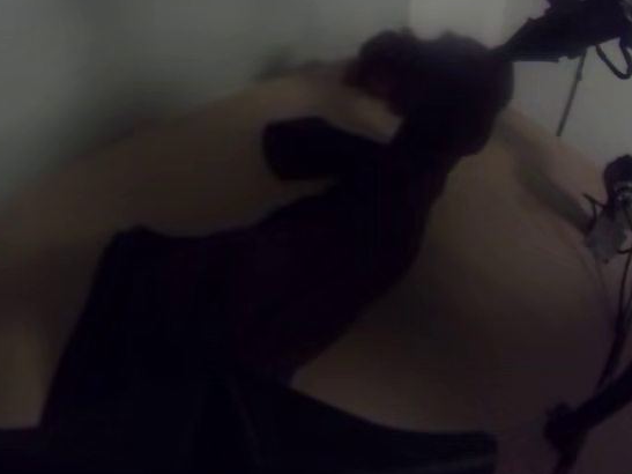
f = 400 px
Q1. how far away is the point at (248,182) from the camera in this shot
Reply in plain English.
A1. The point at (248,182) lies at roughly 554 mm from the camera.

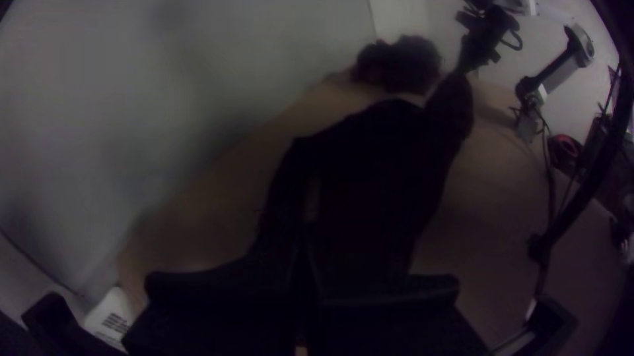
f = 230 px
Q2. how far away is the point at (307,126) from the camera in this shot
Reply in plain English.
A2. The point at (307,126) lies at roughly 598 mm from the camera.

